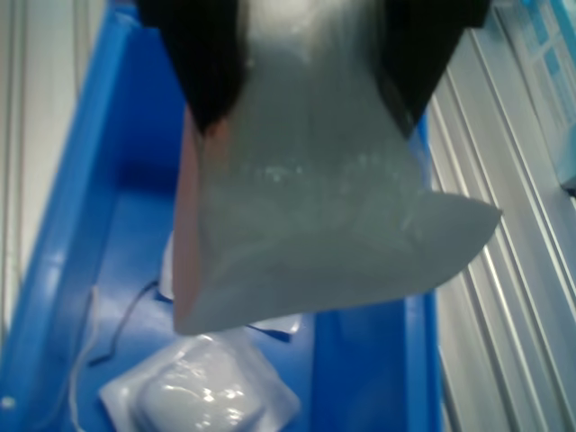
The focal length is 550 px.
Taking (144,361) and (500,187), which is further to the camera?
(500,187)

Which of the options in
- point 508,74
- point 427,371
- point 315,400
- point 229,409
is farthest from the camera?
point 508,74

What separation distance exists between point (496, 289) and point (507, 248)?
0.115ft

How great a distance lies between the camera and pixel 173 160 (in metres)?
0.334

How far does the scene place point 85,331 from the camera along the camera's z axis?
0.954 feet

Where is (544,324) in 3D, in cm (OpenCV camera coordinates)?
(17.4, 7.8, 37.8)

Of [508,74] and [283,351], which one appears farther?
[508,74]

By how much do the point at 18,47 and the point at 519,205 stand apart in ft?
1.209

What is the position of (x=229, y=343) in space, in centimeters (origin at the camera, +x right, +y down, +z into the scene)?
(-3.1, 7.0, 28.9)

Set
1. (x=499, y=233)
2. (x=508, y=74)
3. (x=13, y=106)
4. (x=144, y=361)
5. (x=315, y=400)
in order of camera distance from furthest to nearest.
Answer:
(x=508, y=74), (x=499, y=233), (x=13, y=106), (x=315, y=400), (x=144, y=361)

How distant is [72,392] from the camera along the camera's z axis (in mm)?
275

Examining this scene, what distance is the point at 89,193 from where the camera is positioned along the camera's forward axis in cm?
21.1

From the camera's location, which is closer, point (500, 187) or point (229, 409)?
point (229, 409)

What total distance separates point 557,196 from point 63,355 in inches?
14.61

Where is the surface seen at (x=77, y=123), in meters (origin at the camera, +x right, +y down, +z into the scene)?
(-0.081, -0.033, 0.213)

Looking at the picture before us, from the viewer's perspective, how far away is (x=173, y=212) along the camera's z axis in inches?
13.17

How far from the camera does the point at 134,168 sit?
0.338 m

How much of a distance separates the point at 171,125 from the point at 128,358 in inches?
5.01

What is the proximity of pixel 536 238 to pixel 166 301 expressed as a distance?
273 millimetres

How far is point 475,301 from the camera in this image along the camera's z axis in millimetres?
371

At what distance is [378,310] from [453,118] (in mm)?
244

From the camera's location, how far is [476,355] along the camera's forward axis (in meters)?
0.354

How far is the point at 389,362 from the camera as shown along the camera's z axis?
22.6 cm
